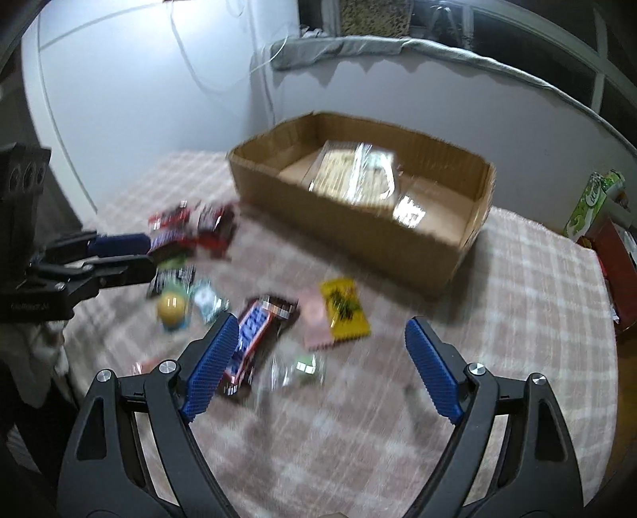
line length the cardboard box at (450,180) to the yellow candy packet at (348,322)	0.214 meters
the yellow candy packet width (real)	0.026 meters
lens-to-yellow candy packet distance	0.170 meters
